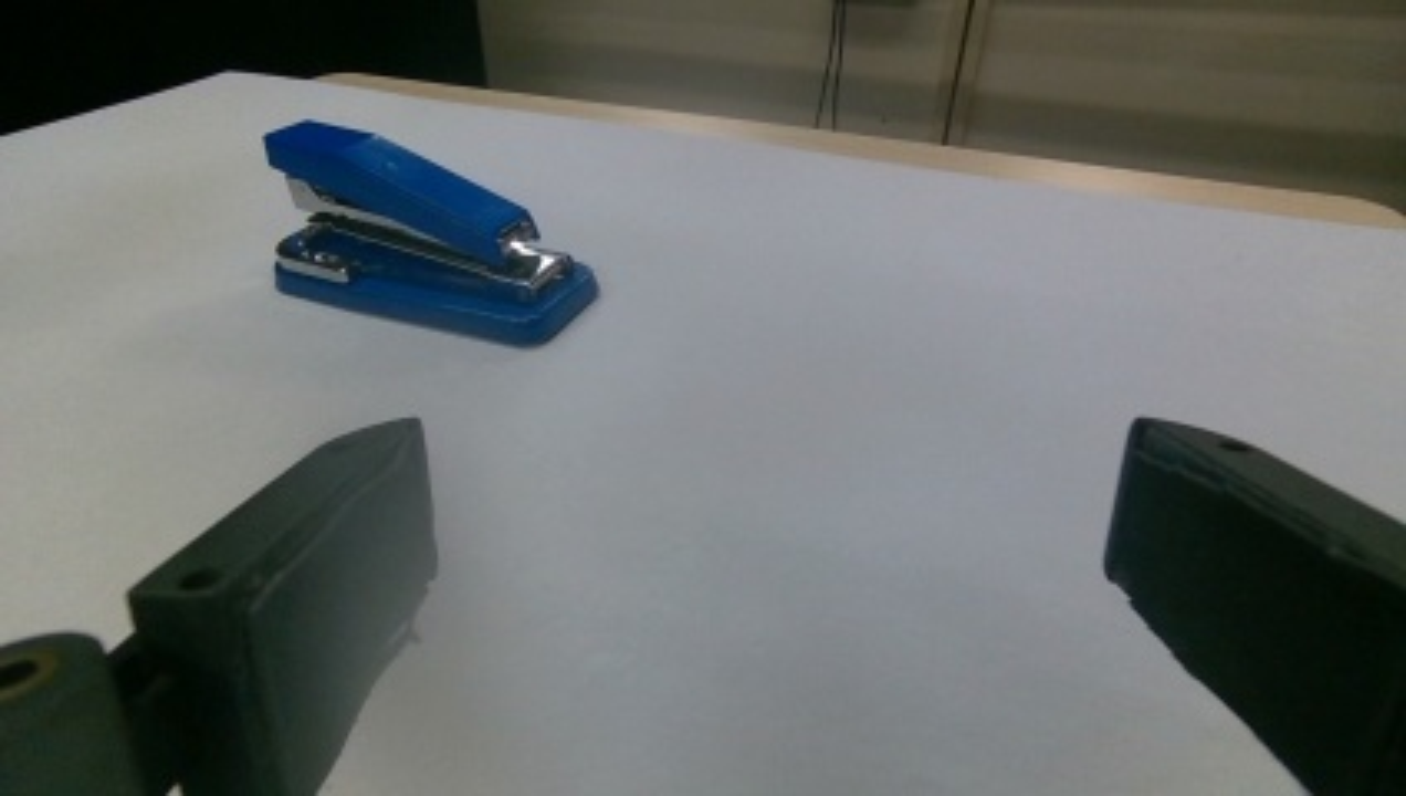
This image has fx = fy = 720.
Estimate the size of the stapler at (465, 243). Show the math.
True size ≈ 12.4 cm
Endpoints: (299, 208), (587, 270)
Size in pixels = √((587 − 299)² + (270 − 208)²) = 295 px
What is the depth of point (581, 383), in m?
0.24
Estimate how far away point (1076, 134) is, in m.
1.34
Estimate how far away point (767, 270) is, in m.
0.30
